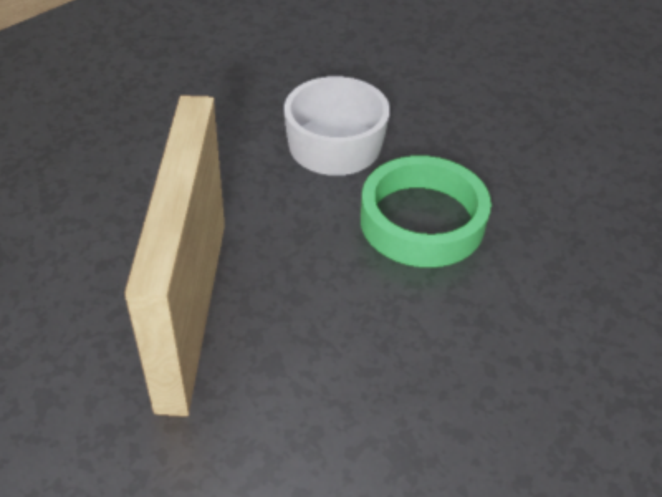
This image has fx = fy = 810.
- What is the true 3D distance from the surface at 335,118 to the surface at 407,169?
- 4.0 inches
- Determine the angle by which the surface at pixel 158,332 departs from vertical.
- 0 degrees
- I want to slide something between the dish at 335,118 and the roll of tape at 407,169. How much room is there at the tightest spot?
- 0.9 inches
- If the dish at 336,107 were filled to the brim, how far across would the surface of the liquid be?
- 2.9 inches
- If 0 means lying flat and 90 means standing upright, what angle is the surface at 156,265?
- 0 degrees
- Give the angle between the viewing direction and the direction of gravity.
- 43 degrees
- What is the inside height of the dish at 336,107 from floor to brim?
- 1.4 inches
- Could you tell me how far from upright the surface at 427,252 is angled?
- 1 degree
